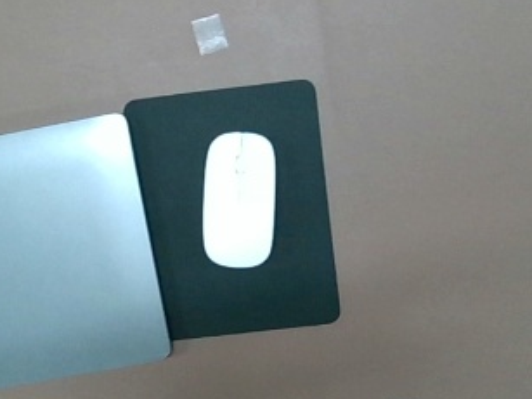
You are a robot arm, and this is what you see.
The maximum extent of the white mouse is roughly 11.3 centimetres.
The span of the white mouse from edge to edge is 5.9 centimetres.
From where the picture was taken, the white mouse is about 55.8 centimetres away.
